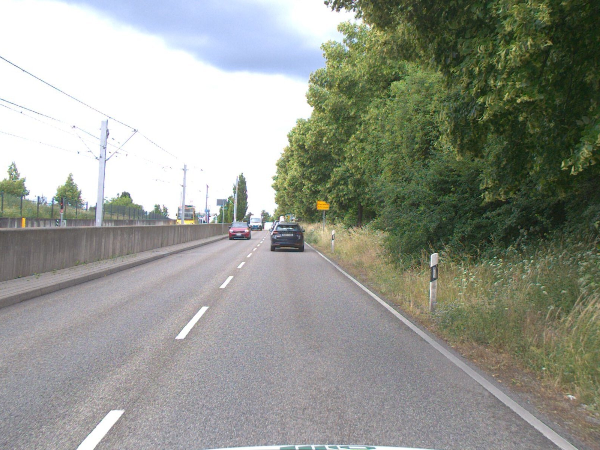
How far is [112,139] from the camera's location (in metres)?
37.3

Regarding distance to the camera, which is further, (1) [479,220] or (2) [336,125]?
(2) [336,125]

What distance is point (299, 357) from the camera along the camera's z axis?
707cm

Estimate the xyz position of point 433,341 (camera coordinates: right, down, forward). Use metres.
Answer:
(1.78, 1.48, 8.11)

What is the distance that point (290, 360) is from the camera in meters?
6.89

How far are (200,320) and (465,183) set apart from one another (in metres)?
9.39

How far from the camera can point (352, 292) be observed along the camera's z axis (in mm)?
13523

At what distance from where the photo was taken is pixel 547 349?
7.05 meters

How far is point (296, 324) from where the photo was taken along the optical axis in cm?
927

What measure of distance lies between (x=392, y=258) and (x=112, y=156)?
77.8ft

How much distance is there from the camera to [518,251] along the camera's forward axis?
1389 centimetres

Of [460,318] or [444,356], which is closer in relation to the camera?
[444,356]

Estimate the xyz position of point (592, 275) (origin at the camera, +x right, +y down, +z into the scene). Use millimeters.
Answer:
(4184, 683, 8702)

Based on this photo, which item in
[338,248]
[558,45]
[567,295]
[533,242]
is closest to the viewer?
[558,45]

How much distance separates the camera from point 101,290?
13.5m

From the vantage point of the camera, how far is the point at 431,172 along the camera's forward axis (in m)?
16.2

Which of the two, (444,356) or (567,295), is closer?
(444,356)

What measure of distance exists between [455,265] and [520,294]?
414 cm

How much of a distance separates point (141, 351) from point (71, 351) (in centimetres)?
81

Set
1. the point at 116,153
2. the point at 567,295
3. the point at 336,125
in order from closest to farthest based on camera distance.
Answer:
the point at 567,295
the point at 336,125
the point at 116,153

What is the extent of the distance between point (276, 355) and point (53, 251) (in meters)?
10.1

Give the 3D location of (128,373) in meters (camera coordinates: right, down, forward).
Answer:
(-1.75, 1.45, 6.20)

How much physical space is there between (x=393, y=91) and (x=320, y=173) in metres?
17.0
